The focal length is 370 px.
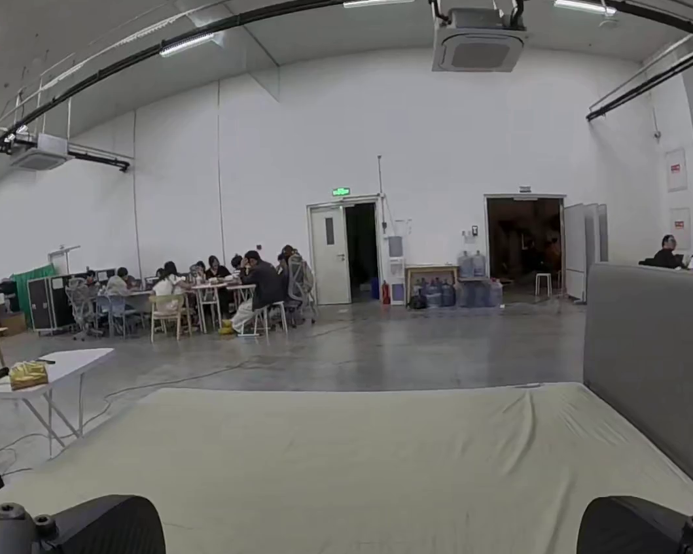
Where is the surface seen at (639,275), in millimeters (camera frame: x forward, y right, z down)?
(914, 896, -30)

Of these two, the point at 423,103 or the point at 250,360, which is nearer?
the point at 250,360

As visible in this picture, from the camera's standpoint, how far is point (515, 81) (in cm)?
622.2

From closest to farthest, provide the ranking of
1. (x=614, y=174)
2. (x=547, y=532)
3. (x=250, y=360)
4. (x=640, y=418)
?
(x=547, y=532)
(x=640, y=418)
(x=250, y=360)
(x=614, y=174)

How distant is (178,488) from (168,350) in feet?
13.854

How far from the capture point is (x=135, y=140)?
7591 millimetres

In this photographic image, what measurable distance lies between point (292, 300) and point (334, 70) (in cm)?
470.6

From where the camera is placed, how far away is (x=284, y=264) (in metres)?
5.505

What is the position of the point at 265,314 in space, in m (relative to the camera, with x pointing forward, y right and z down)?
(5.117, -1.139, 0.517)

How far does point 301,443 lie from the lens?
1087 mm

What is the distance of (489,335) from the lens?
4266mm

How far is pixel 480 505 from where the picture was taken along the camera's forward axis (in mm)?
694

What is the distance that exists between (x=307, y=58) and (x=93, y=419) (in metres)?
7.224

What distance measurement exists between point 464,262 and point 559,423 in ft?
18.390

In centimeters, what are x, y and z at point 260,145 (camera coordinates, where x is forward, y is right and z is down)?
(717.4, -175.1, -267.5)

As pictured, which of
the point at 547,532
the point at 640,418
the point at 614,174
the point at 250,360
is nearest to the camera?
the point at 547,532

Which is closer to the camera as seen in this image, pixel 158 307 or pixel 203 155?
pixel 158 307

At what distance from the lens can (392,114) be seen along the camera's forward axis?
6.717 metres

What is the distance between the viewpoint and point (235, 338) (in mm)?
5041

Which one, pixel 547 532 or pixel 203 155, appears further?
pixel 203 155

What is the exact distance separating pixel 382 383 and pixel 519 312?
3.428 metres

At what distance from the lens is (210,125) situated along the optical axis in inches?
287.38

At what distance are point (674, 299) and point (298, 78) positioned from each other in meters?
7.677
